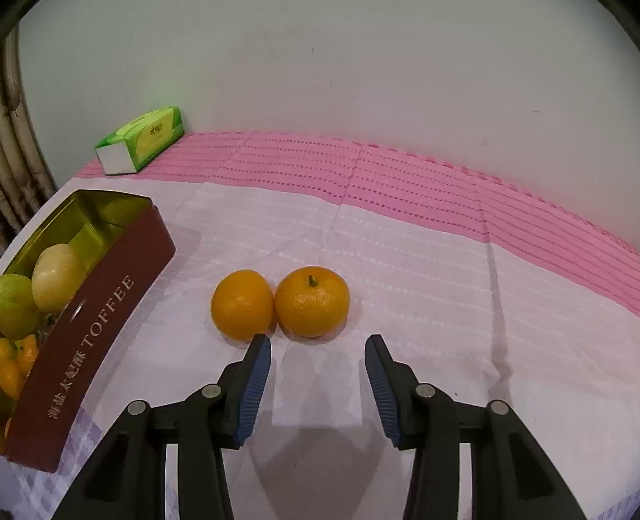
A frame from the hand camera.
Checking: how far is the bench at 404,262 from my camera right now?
Its depth is about 7.4 in.
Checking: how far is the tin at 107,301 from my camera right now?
Its depth is about 5.1 in.
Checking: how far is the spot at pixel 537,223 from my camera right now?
Its depth is about 9.1 in.
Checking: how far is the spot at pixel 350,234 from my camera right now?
Its depth is about 8.2 in.
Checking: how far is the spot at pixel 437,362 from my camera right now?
Its depth is about 5.4 in.
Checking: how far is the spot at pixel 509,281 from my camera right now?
Its depth is about 7.0 in.
